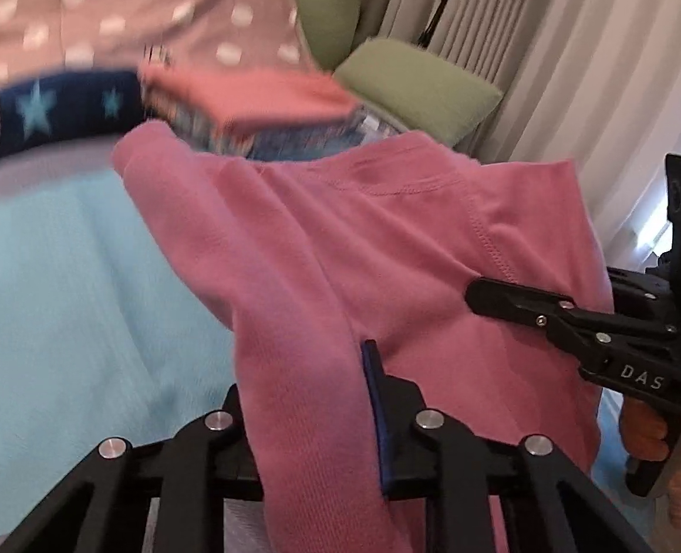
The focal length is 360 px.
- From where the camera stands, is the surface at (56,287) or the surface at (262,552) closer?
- the surface at (262,552)
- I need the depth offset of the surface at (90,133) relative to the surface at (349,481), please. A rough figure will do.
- 22 cm
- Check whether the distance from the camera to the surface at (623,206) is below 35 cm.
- no
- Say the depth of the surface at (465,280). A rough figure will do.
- 14 cm
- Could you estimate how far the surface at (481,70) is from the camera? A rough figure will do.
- 99 cm
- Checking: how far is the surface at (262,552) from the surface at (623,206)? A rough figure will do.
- 121 cm
